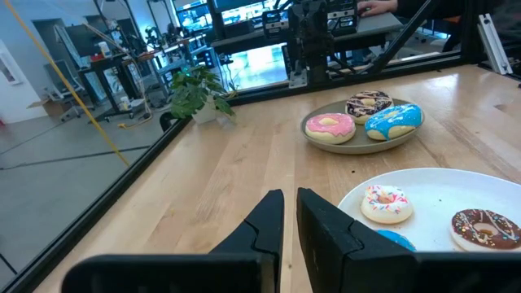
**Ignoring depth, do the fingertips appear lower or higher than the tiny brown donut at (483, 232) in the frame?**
In the frame, the fingertips appear higher than the tiny brown donut at (483, 232).

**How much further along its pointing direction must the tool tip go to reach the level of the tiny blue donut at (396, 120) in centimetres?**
Close to 29.1 cm.

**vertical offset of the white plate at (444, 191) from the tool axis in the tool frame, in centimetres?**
The gripper's vertical error to the white plate at (444, 191), expressed in its own frame, is 9.2 cm down.

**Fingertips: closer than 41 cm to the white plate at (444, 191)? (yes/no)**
Yes

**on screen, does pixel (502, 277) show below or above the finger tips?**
Pixel (502, 277) appears below the finger tips in the picture.

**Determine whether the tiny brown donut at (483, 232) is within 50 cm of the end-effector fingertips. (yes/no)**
Yes

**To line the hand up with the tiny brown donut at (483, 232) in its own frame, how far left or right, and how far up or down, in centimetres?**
Shift 18.6 cm to the right and 9.3 cm down.

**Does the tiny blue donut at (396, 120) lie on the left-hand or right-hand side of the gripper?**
Right for the tiny blue donut at (396, 120).

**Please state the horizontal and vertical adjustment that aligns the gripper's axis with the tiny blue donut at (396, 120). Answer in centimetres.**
The in-plane displacement from the gripper axis to the tiny blue donut at (396, 120) amounts to 19.2 cm to the right and 3.9 cm down.

